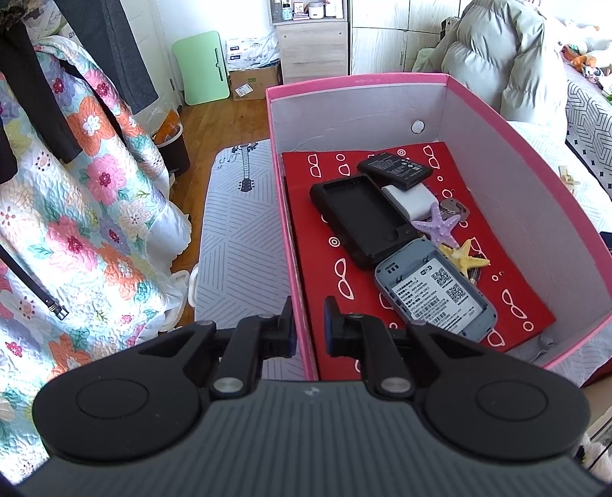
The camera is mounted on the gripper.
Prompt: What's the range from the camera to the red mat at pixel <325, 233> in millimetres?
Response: 233 mm

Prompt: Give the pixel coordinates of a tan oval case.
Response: not in view

